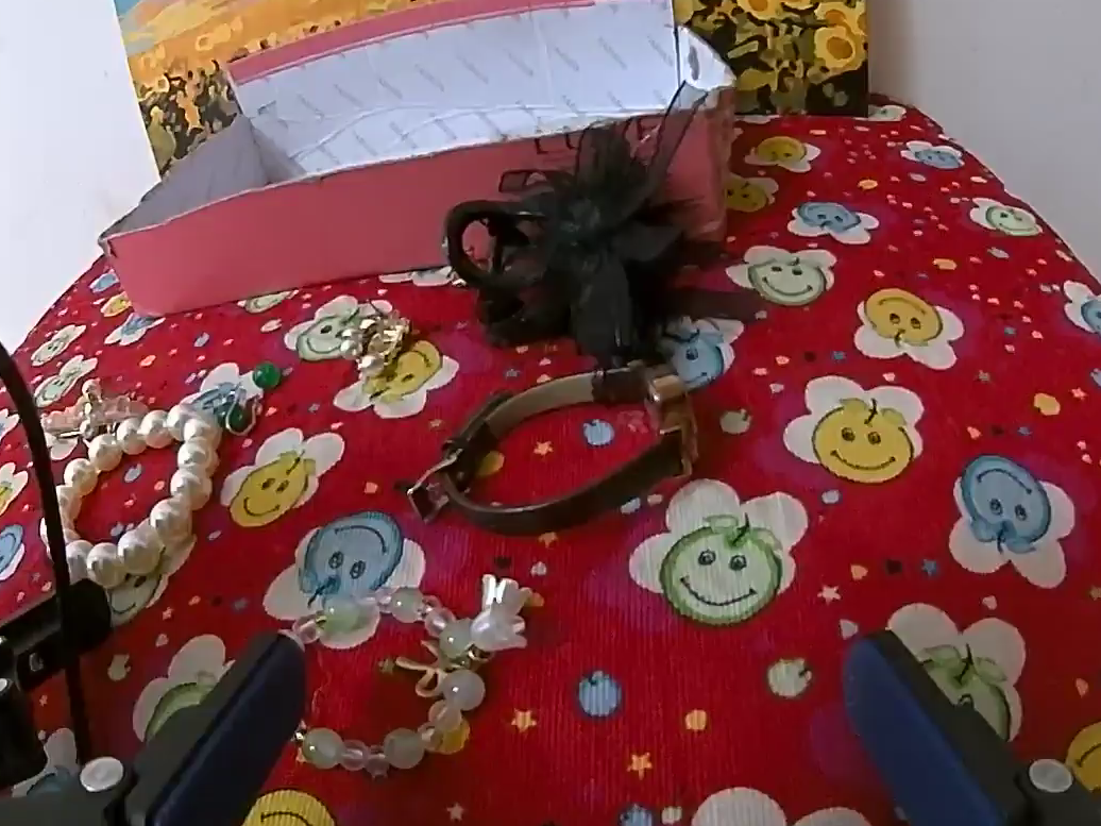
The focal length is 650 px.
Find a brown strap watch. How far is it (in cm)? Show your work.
Position in the image: (443, 487)
Endpoints: (411, 485), (694, 424)
Size in pixels = √((694 - 411)² + (485 - 424)²) = 289 px
Actual size ≈ 7.1 cm
Depth = focal length · actual size / size in pixels = 650 · 7.1 / 289 = 16.0 cm
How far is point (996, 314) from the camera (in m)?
0.18
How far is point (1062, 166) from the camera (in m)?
0.36
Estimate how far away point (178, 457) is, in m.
0.18
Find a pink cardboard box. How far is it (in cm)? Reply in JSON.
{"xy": [367, 128], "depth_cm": 36.2}
